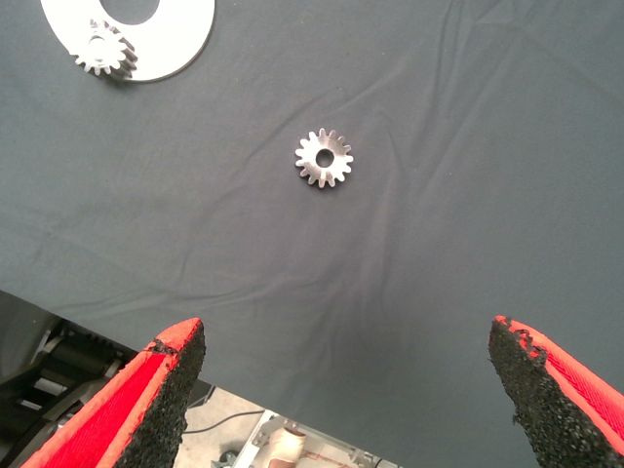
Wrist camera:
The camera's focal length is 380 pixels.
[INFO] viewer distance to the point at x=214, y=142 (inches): 13.3
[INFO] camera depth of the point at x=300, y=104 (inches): 13.4
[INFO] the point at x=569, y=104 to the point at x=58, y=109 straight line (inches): 18.9
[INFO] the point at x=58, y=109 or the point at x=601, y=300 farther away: point at x=601, y=300
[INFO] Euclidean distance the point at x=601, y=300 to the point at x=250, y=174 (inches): 15.6
